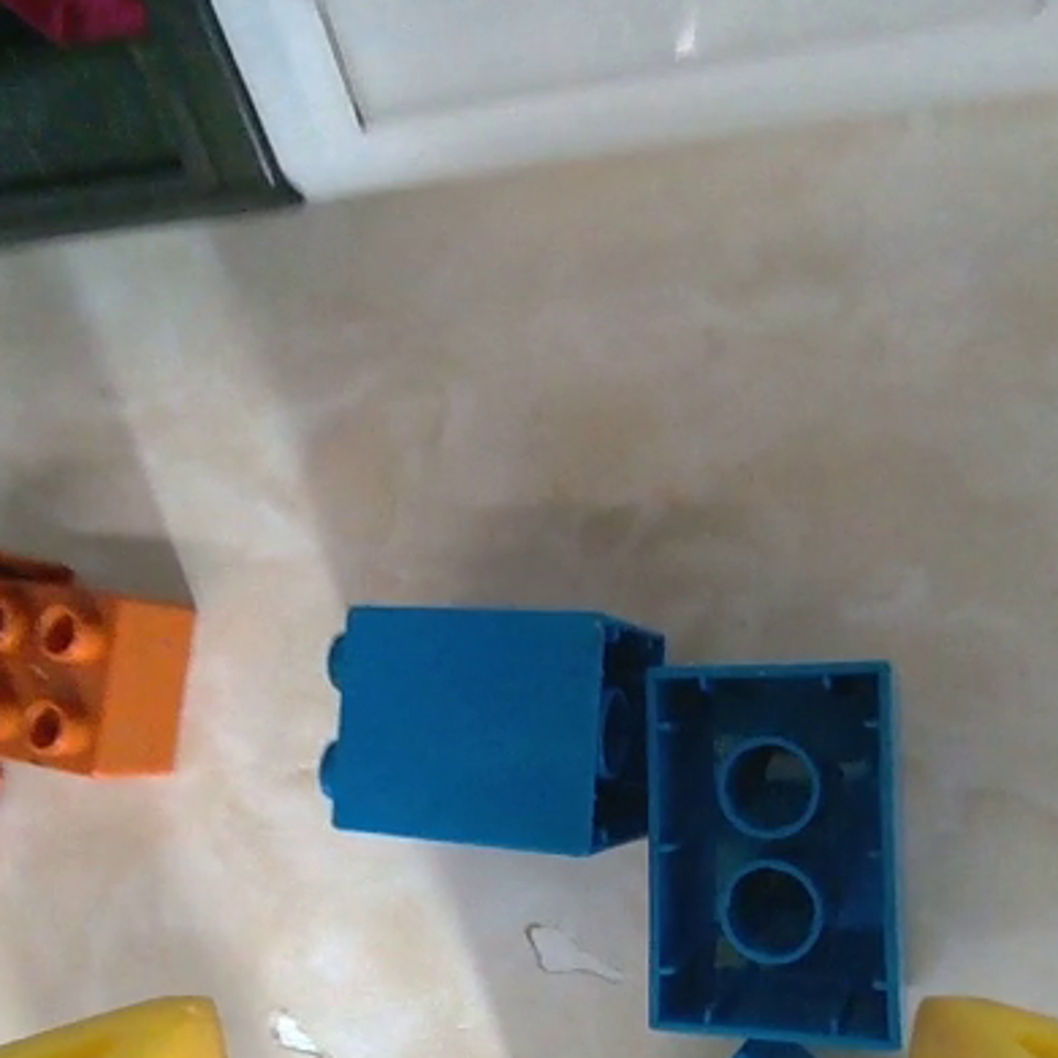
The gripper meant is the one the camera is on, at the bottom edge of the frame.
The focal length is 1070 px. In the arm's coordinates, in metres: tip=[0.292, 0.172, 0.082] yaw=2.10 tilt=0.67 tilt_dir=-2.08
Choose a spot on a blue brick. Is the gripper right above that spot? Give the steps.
Blue brick: at (774, 758)
Where the gripper would land: (710, 959)
Offset right in the picture ≈ 0.009 m
Offset up in the picture ≈ 0.027 m
Picture right, in the arm's axes = (cos(yaw), sin(yaw)) = (cos(2.10), sin(2.10)) = (-0.505, 0.863)
Picture up, in the arm's axes = (-sin(yaw), cos(yaw)) = (-0.863, -0.505)
Move = offset right * picture right + offset up * picture up = 0.009 * (-0.505, 0.863) + 0.027 * (-0.863, -0.505) = (-0.028, -0.006) m
Goal = tip + move = (0.292, 0.172) + (-0.028, -0.006) = (0.264, 0.166) m
Length of the move = sqrt((-0.028)^2 + (-0.006)^2) = 0.029 m
Lined up (within 0.02 m)? 0.029 >= 0.02, so no
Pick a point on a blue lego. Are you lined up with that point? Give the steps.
Blue lego: at (492, 725)
Where the gripper would land: (710, 959)
Offset right in the picture ≈ -0.025 m
Offset up in the picture ≈ 0.031 m
Picture right, in the arm's axes = (cos(yaw), sin(yaw)) = (cos(2.10), sin(2.10)) = (-0.505, 0.863)
Picture up, in the arm's axes = (-sin(yaw), cos(yaw)) = (-0.863, -0.505)
Move = offset right * picture right + offset up * picture up = -0.025 * (-0.505, 0.863) + 0.031 * (-0.863, -0.505) = (-0.014, -0.037) m
Goal = tip + move = (0.292, 0.172) + (-0.014, -0.037) = (0.278, 0.135) m
Length of the move = sqrt((-0.014)^2 + (-0.037)^2) = 0.040 m
Lined up (within 0.02 m)? 0.040 >= 0.02, so no
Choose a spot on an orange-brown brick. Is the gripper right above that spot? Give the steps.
Orange-brown brick: at (77, 684)
Where the gripper would land: (710, 959)
Offset right in the picture ≈ -0.109 m
Offset up in the picture ≈ 0.040 m
Picture right, in the arm's axes = (cos(yaw), sin(yaw)) = (cos(2.10), sin(2.10)) = (-0.505, 0.863)
Picture up, in the arm's axes = (-sin(yaw), cos(yaw)) = (-0.863, -0.505)
Move = offset right * picture right + offset up * picture up = -0.109 * (-0.505, 0.863) + 0.040 * (-0.863, -0.505) = (0.021, -0.114) m
Goal = tip + move = (0.292, 0.172) + (0.021, -0.114) = (0.313, 0.058) m
Length of the move = sqrt(0.021^2 + (-0.114)^2) = 0.116 m
Lined up (within 0.02 m)? 0.116 >= 0.02, so no
